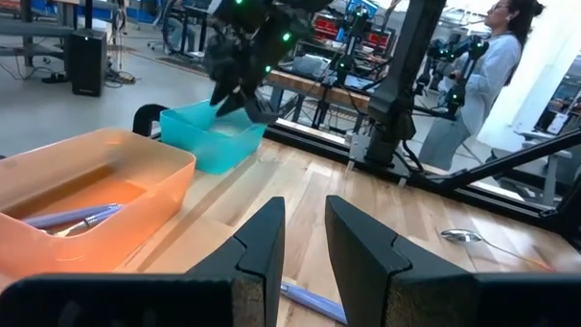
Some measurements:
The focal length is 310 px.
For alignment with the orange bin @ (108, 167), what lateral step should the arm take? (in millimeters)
Something like 230 millimeters to the left.

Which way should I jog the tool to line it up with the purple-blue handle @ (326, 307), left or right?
Right, no doubt.

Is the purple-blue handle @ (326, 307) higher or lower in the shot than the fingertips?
The purple-blue handle @ (326, 307) is lower in the shot.

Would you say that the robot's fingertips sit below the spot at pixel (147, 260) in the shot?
No.

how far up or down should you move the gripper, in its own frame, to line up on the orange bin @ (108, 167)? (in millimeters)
The up/down move of the end effector in its own frame that lines it up with the orange bin @ (108, 167) is 91 millimeters down.

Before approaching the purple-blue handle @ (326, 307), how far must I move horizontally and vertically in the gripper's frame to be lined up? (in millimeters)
Move 32 millimeters to the right and 173 millimeters down.

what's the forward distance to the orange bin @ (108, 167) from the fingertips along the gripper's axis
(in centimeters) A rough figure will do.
Roughly 27 centimeters ahead of the tips.

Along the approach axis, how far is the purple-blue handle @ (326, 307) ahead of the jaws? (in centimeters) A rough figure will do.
That'd be 13 centimeters.

